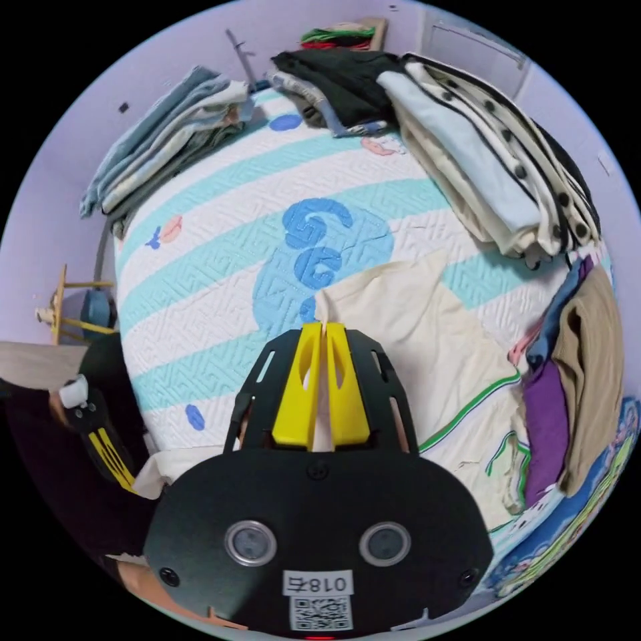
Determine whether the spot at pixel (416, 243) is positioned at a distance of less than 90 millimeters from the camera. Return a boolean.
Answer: False
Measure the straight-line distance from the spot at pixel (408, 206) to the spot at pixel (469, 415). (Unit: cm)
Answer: Roughly 27.0 centimeters in a straight line.
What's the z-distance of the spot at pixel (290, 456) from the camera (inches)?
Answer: Looks like 1.9 inches.
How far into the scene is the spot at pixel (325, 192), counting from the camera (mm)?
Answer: Depth: 210 millimeters.
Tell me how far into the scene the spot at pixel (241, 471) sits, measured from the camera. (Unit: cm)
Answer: Around 4.3 centimeters.
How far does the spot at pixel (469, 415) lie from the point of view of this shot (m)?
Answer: Close to 0.169 meters.
